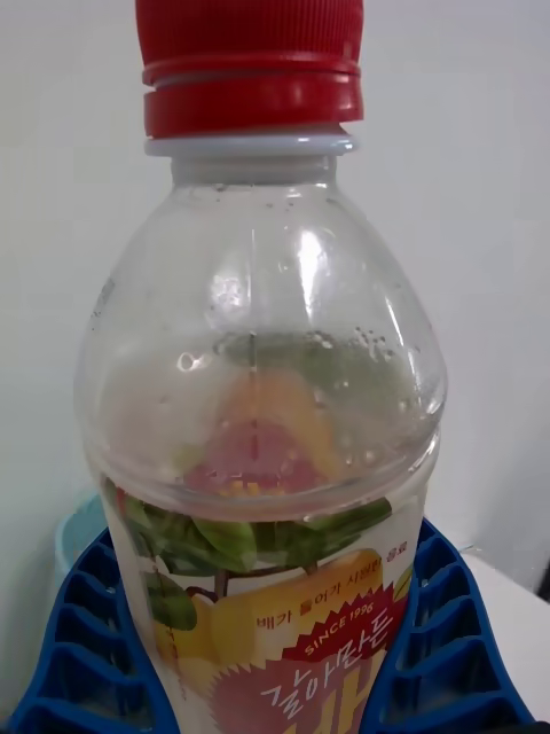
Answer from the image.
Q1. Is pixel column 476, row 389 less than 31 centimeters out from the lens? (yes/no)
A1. No

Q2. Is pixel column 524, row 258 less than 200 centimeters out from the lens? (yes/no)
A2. Yes

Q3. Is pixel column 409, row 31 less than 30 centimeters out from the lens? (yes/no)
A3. No

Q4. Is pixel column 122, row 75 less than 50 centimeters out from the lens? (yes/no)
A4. Yes

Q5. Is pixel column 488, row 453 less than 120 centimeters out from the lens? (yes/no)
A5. Yes

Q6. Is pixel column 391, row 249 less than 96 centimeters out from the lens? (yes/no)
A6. Yes

